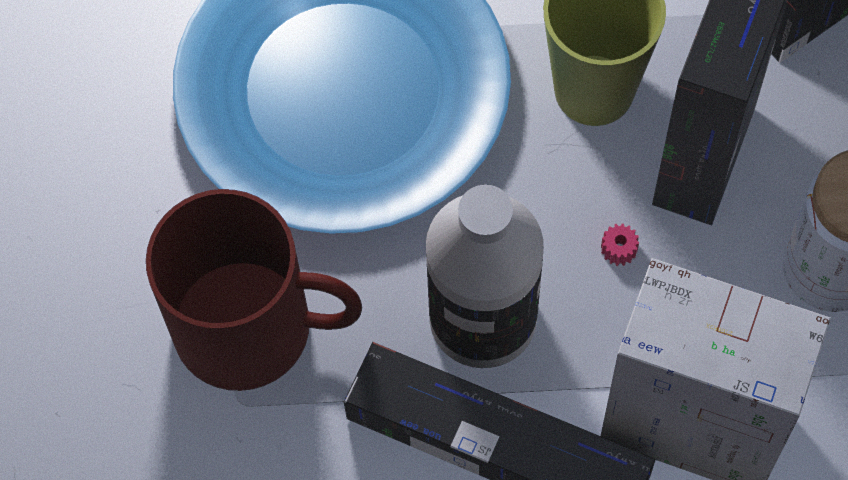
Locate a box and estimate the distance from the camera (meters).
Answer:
(711,375), 1.081 meters

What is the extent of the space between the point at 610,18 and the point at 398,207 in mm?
182

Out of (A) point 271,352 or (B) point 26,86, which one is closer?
(A) point 271,352

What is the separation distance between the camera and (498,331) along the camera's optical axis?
1.196 meters

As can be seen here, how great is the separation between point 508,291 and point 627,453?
0.430 ft

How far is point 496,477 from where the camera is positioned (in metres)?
1.216

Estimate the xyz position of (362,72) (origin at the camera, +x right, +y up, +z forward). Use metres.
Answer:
(-0.040, 0.110, 1.331)

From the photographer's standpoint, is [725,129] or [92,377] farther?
[92,377]

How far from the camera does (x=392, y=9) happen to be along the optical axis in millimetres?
1347

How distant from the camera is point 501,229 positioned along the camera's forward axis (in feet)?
3.629

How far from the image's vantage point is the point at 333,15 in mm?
1348

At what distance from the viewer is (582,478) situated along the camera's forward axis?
1190 millimetres

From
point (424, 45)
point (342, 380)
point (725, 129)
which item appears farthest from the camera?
point (424, 45)

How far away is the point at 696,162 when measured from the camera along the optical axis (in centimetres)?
121.6

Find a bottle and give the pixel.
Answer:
(484,277)

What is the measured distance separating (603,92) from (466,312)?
0.183m

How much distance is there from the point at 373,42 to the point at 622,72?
19.1 cm

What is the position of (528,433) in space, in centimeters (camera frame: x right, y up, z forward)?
(6.2, -11.5, 120.1)

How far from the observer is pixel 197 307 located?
1.270 meters
